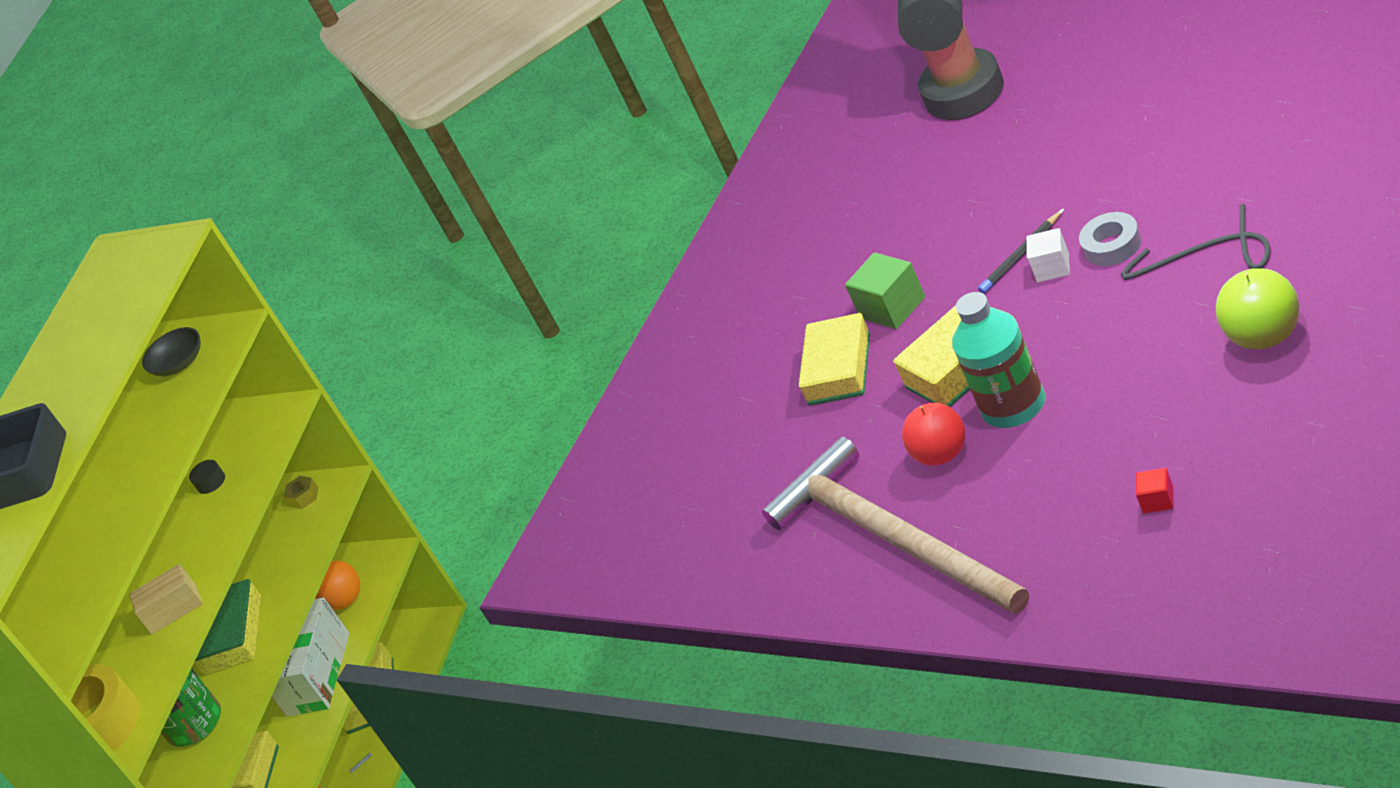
Question: Going by depth from the camera, is pixel (x=812, y=0) the nearer one relative to the block located at (x=1154, y=490)? Yes or no?
Answer: no

Question: Identify the one closer to the camera: pixel (x=306, y=227) or the cube located at (x=885, y=290). Use a full sentence.
Answer: Looking at pixel (x=306, y=227) and the cube located at (x=885, y=290), the camera sits closer to the cube located at (x=885, y=290).

Question: How far away from the viewer does the bottle located at (x=996, y=363) sit? Use a full sentence.
Answer: Seen from the camera, the bottle located at (x=996, y=363) lies at a depth of 233 centimeters.

